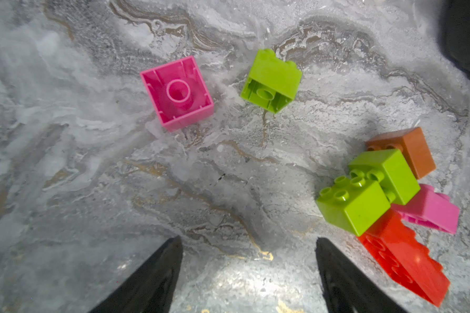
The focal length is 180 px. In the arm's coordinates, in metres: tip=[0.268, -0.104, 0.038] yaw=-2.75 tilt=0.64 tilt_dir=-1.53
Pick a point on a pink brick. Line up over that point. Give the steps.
Pink brick: pixel (428, 210)
Where the gripper would land: (238, 231)
Gap right in the image ≈ 0.131 m
Gap up in the image ≈ 0.012 m
Image right, in the arm's axes = (cos(yaw), sin(yaw)) = (cos(-2.75), sin(-2.75)) = (-0.924, -0.382)
Image up, in the arm's axes = (-sin(yaw), cos(yaw)) = (0.382, -0.924)
Move = gap right * image right + gap up * image up = 0.131 * (-0.924, -0.382) + 0.012 * (0.382, -0.924) = (-0.116, -0.061) m
Goal = tip + move = (0.268, -0.104) + (-0.116, -0.061) = (0.152, -0.165) m
Distance to move = sqrt((-0.116)^2 + (-0.061)^2) = 0.131 m
Already lined up (within 0.02 m)? 0.131 >= 0.02, so no
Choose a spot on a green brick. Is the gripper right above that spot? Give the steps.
Green brick: pixel (383, 165)
Where the gripper would land: (238, 231)
Gap right in the image ≈ 0.093 m
Gap up in the image ≈ 0.042 m
Image right, in the arm's axes = (cos(yaw), sin(yaw)) = (cos(-2.75), sin(-2.75)) = (-0.924, -0.382)
Image up, in the arm's axes = (-sin(yaw), cos(yaw)) = (0.382, -0.924)
Move = gap right * image right + gap up * image up = 0.093 * (-0.924, -0.382) + 0.042 * (0.382, -0.924) = (-0.070, -0.074) m
Goal = tip + move = (0.268, -0.104) + (-0.070, -0.074) = (0.198, -0.178) m
Distance to move = sqrt((-0.070)^2 + (-0.074)^2) = 0.102 m
Lined up (within 0.02 m)? 0.102 >= 0.02, so no
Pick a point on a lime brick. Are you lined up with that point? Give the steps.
Lime brick: pixel (271, 88)
Where the gripper would land: (238, 231)
Gap right in the image ≈ 0.014 m
Gap up in the image ≈ 0.085 m
Image right, in the arm's axes = (cos(yaw), sin(yaw)) = (cos(-2.75), sin(-2.75)) = (-0.924, -0.382)
Image up, in the arm's axes = (-sin(yaw), cos(yaw)) = (0.382, -0.924)
Move = gap right * image right + gap up * image up = 0.014 * (-0.924, -0.382) + 0.085 * (0.382, -0.924) = (0.020, -0.084) m
Goal = tip + move = (0.268, -0.104) + (0.020, -0.084) = (0.288, -0.188) m
Distance to move = sqrt(0.020^2 + (-0.084)^2) = 0.086 m
Lined up (within 0.02 m)? 0.086 >= 0.02, so no
